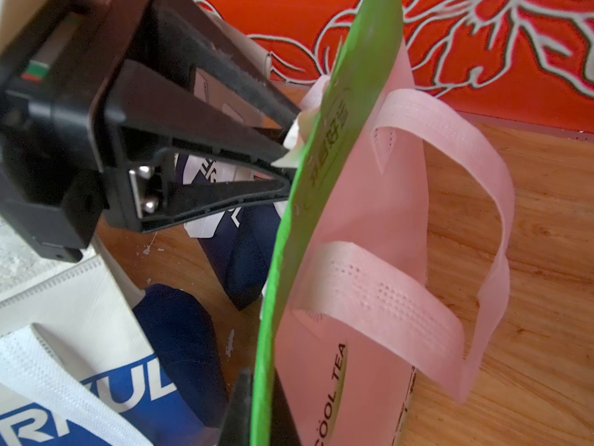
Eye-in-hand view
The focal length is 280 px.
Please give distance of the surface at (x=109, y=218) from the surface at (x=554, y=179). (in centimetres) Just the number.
50.7
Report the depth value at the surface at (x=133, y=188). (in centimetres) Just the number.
9.7
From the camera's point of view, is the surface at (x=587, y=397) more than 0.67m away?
no
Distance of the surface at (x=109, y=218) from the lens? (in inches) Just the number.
4.4
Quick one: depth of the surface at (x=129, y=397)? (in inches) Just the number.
6.2
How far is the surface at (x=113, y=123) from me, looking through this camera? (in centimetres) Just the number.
7.4
